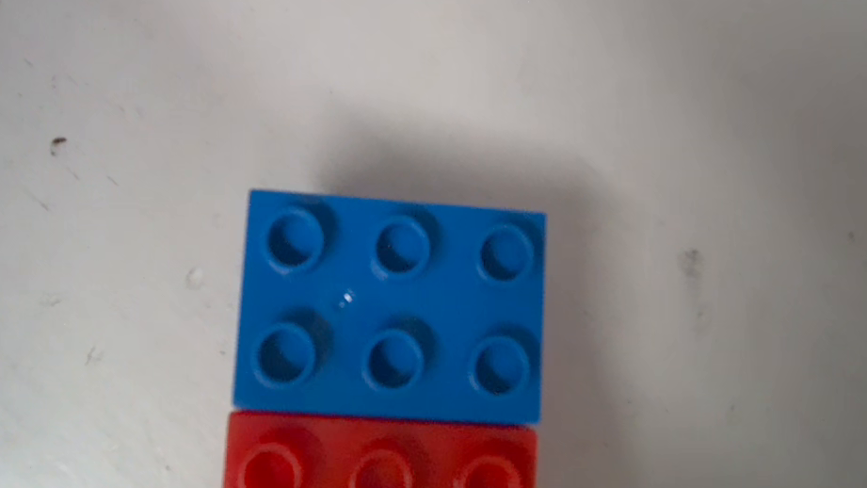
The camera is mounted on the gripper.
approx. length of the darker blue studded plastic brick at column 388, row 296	4.0 centimetres
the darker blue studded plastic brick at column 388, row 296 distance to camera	8.5 centimetres
